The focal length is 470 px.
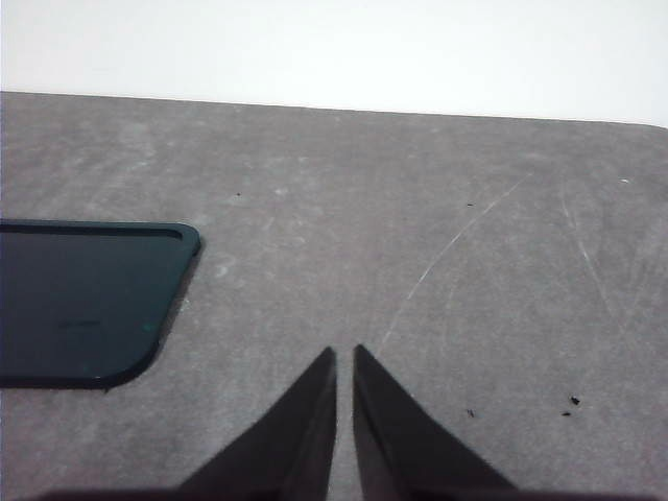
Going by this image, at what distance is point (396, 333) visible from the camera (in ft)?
0.997

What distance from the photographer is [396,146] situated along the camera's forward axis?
0.588m

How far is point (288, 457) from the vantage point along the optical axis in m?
0.074

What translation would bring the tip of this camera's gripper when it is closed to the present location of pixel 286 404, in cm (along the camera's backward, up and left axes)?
(3.2, 0.0, 1.2)

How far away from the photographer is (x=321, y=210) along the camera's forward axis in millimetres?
439

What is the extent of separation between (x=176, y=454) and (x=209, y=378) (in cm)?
4.7

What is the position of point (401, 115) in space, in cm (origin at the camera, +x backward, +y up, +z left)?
(-69.4, 19.7, -8.7)

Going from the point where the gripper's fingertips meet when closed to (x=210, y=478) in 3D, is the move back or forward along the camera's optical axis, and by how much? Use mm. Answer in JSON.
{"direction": "back", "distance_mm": 54}

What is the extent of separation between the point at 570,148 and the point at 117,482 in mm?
615

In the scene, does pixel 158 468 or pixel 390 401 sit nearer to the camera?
pixel 390 401

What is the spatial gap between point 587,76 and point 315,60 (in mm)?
383

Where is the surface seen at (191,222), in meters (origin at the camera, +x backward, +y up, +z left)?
(-0.404, 0.023, 0.129)

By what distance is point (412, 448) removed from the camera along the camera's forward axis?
0.248 ft

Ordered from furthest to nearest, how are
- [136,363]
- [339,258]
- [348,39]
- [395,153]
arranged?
1. [348,39]
2. [395,153]
3. [339,258]
4. [136,363]

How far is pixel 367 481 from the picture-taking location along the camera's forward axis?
0.335 ft

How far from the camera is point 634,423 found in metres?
0.255

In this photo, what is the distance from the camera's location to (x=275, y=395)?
10.16 inches

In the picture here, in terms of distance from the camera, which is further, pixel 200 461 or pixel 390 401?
pixel 200 461

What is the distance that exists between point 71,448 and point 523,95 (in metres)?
0.680

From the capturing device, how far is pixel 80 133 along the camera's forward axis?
0.557 metres

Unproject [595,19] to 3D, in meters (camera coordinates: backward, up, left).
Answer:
(-0.629, 0.307, -0.337)

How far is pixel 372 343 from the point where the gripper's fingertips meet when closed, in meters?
0.176

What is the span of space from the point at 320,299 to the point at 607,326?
0.645 feet

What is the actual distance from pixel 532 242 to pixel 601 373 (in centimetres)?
14.9

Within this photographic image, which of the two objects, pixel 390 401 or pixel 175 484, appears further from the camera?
pixel 175 484

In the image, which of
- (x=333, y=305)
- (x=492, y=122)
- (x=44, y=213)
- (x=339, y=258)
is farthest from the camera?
(x=492, y=122)

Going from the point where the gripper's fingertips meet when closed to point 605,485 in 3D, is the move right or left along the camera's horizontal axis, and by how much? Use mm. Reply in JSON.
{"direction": "right", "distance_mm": 124}
